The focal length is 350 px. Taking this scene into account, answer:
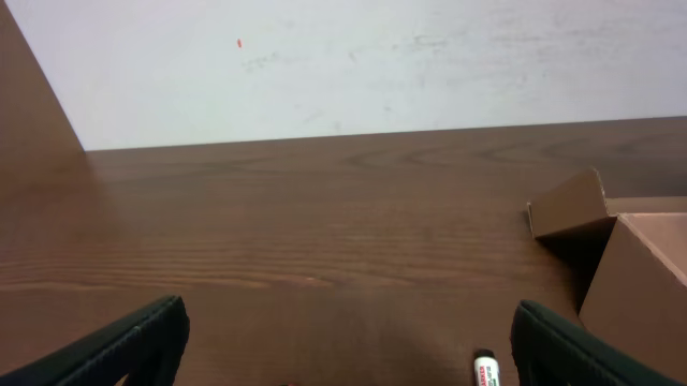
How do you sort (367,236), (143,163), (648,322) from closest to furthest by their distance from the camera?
(648,322) → (367,236) → (143,163)

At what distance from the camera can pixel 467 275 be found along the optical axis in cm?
32.5

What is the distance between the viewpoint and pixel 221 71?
56.7cm

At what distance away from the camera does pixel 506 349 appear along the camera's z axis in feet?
0.855

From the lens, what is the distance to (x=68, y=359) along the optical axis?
0.061 metres

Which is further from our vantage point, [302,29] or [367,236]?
[302,29]

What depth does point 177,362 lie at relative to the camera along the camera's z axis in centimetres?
9.4

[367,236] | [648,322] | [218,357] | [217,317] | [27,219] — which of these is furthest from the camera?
[27,219]

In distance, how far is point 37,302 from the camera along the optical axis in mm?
345

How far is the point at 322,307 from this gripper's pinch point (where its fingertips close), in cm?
22.5

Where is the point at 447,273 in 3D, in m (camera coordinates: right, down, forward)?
(0.095, 0.076, 0.328)

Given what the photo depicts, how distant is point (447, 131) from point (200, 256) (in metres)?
0.434

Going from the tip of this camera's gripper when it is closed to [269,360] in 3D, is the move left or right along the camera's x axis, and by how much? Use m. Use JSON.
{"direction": "left", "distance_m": 0.059}

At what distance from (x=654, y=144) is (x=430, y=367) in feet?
1.616

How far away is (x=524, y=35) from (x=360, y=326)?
477 millimetres

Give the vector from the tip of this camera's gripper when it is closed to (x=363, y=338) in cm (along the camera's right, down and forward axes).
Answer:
(1.5, 8.2, 18.4)

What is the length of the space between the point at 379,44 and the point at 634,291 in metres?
0.449

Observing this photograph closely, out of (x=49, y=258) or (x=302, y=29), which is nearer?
(x=49, y=258)

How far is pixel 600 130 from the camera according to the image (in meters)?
0.547

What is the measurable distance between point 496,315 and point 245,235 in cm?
27.5

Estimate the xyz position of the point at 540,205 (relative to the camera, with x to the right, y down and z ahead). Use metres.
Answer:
(0.192, 0.011, 0.344)

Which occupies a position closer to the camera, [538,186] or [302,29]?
[538,186]

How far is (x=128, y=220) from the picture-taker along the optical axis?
456mm

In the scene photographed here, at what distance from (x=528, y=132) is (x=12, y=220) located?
78.0 centimetres

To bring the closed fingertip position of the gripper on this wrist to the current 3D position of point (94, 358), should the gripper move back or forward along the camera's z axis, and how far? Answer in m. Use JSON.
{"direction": "back", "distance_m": 0.032}

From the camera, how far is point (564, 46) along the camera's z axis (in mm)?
513

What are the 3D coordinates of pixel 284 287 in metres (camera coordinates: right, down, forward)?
(-0.059, 0.090, 0.333)
